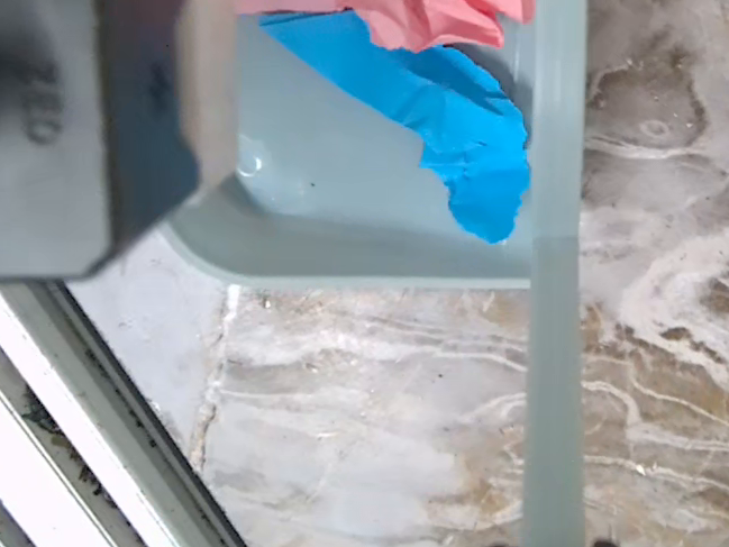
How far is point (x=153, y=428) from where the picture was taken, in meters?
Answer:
0.275 m
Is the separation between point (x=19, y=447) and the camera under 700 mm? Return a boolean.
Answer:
true
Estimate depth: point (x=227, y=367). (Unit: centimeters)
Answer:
26.0 cm
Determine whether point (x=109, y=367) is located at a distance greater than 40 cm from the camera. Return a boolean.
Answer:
false
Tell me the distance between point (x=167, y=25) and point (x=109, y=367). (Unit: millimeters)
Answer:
196 mm
